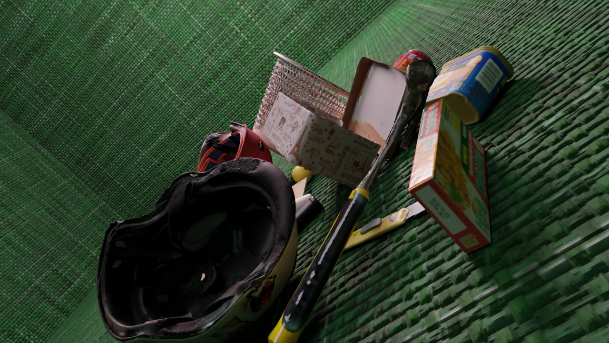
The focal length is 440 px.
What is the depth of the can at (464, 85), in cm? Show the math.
Edges: (497, 49), (451, 109)
True span ≈ 9.8 cm
Span in pixels = √((497 − 451)² + (109 − 49)²) = 76 px
Distance from the camera = focal length × true span / span in pixels = 440 × 9.8 / 76 = 56.7 cm
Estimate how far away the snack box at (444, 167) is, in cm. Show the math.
Edges: (444, 102), (455, 243)
True span ≈ 13.1 cm
Span in pixels = √((455 − 444)² + (243 − 102)²) = 141 px
Distance from the camera = focal length × true span / span in pixels = 440 × 13.1 / 141 = 40.9 cm
